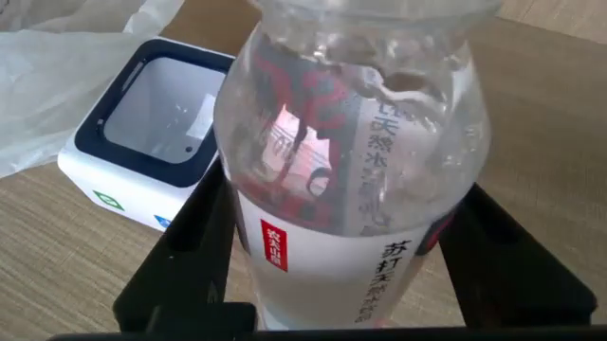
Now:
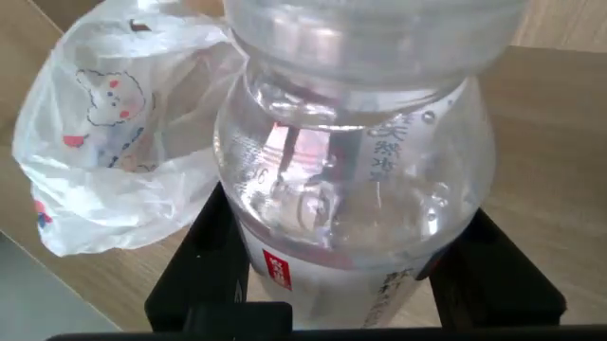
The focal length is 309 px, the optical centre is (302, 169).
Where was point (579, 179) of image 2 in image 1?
[553, 146]
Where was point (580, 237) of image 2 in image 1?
[553, 207]
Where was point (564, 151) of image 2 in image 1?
[539, 115]
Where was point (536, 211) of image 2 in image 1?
[509, 176]
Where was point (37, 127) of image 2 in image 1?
out of view
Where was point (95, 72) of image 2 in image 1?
out of view
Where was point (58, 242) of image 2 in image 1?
out of view
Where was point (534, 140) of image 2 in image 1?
[509, 100]
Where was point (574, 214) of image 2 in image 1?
[547, 182]
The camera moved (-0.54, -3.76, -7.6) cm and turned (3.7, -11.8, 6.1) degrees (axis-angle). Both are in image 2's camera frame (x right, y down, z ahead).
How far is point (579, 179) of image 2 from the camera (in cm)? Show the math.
Match in image 1: (553, 146)
Lens distortion: small
Corrected for the turn = (553, 146) rotated by (-3.7, 11.8, -6.1) degrees = (676, 127)
Shift in x = 676 - 579 = 97 px
Pixels from centre = 676 - 302 = 374 px
Depth = (focal length * move right - pixels from centre * move ahead) / shift = (309 * (-0.54) - 374 * (-7.6)) / 97 = (-166.86 - (-2842.4)) / 97 = 2675.54 / 97 = 27.6 cm
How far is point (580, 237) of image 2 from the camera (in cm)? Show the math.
Match in image 1: (553, 207)
Lens distortion: small
Corrected for the turn = (553, 207) rotated by (-3.7, 11.8, -6.1) degrees = (690, 201)
Shift in x = 690 - 580 = 110 px
Pixels from centre = 690 - 302 = 388 px
Depth = (focal length * move right - pixels from centre * move ahead) / shift = (309 * (-0.54) - 388 * (-7.6)) / 110 = (-166.86 - (-2948.8)) / 110 = 2781.94 / 110 = 25.3 cm
